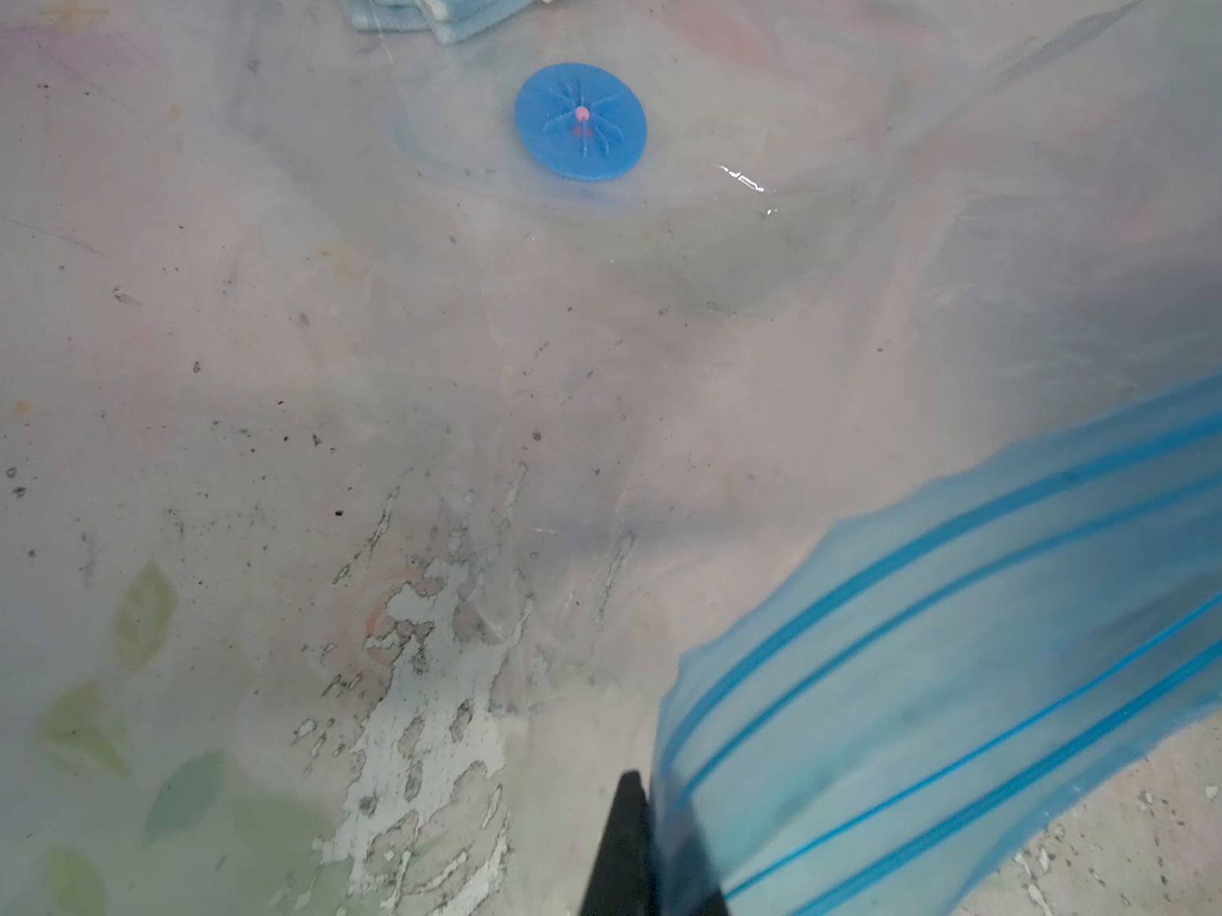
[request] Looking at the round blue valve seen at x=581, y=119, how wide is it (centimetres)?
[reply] roughly 5.4 cm
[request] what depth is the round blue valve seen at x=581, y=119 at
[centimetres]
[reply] roughly 22.0 cm
